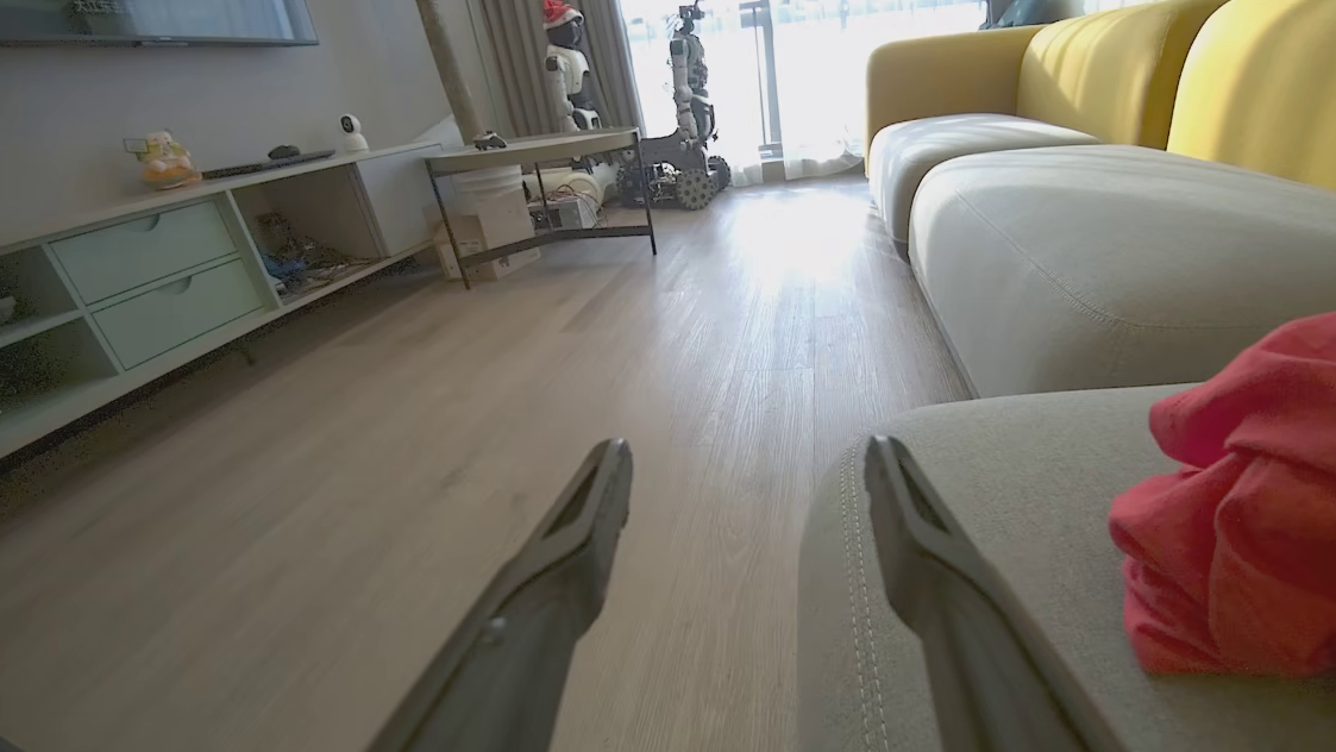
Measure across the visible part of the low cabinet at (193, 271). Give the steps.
Physical size ≈ 37.8 cm
Edge pixels: (156, 194), (228, 342)
Apparent size = √((228 − 156)² + (342 − 194)²) = 165 px
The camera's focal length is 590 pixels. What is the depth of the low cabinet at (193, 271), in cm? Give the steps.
Depth = focal length × physical size / apparent size = 590 × 37.8 / 165 = 135.2 cm
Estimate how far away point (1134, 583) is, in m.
0.233
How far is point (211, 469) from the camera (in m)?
1.195
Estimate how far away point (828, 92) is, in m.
3.579
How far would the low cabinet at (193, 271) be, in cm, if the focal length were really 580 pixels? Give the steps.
Depth = focal length × physical size / apparent size = 580 × 37.8 / 165 = 132.9 cm
